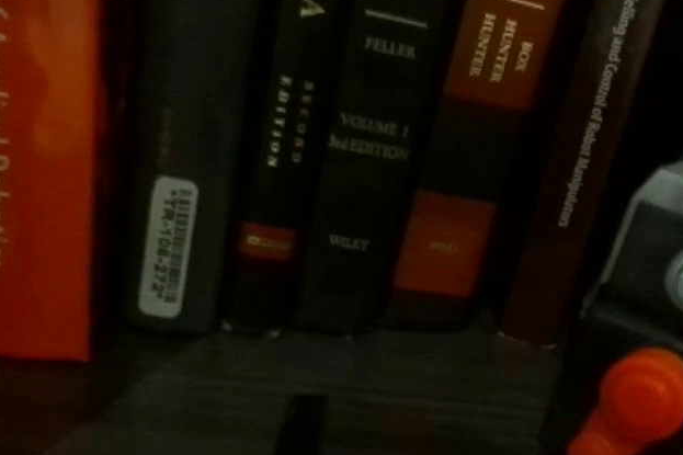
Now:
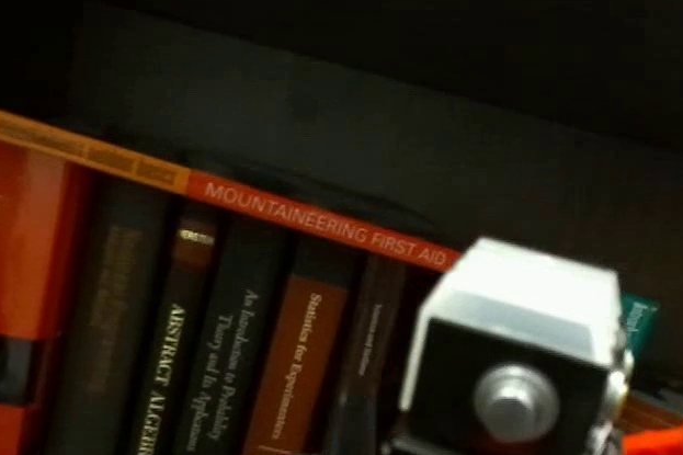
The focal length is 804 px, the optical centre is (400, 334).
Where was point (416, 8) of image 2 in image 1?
out of view
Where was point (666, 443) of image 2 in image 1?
moved
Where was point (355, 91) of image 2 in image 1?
out of view
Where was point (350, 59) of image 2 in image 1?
out of view
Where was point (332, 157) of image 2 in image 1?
out of view
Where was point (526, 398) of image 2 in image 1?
moved
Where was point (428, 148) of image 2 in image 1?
out of view
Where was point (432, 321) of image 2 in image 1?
moved
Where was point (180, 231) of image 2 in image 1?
out of view
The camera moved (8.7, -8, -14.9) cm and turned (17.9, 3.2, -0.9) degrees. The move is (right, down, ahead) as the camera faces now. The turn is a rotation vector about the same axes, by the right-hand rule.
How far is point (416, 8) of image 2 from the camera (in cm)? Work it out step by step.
In image 1: out of view, so can't triangulate
Depth ≈ 36.3 cm
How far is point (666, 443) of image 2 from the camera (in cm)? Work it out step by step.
In image 1: it moved, so can't triangulate
Depth ≈ 15.6 cm
